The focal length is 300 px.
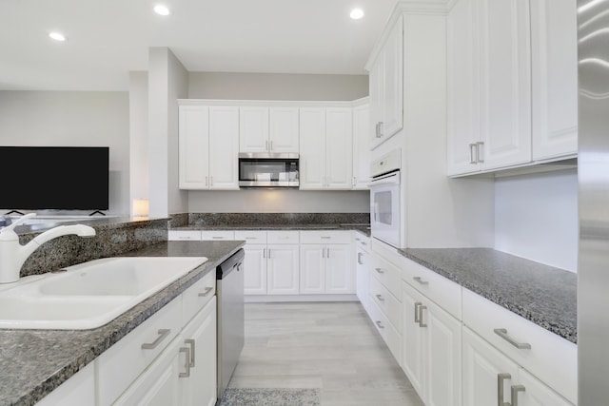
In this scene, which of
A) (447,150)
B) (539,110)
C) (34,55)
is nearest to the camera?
(539,110)

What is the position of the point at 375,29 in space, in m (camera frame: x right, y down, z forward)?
(0.75, -1.85, 3.14)

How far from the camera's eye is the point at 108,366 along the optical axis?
68 centimetres

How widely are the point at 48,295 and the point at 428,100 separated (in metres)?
2.19

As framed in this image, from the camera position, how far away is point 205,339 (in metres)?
1.40

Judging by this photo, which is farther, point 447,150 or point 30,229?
point 447,150

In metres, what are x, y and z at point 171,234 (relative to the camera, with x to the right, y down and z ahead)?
(-1.55, 0.37, 3.45)

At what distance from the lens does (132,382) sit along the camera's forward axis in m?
0.79

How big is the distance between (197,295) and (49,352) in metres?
0.73

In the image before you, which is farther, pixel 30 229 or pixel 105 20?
pixel 105 20

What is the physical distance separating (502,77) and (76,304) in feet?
6.35

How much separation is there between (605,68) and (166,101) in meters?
3.80

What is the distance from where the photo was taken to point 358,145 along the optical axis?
12.5ft

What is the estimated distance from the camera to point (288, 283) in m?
3.51

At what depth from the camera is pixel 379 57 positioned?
2502 millimetres

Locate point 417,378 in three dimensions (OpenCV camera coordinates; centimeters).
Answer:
(63, 98, 165)

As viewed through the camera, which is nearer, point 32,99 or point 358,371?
point 358,371

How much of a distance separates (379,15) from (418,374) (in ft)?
10.1

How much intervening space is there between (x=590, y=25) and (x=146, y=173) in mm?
4349

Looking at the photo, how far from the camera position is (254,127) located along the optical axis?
3809mm

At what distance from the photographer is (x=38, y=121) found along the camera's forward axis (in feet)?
15.3

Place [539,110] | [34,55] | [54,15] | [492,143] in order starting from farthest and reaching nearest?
1. [34,55]
2. [54,15]
3. [492,143]
4. [539,110]

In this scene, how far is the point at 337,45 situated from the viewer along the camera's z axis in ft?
11.2
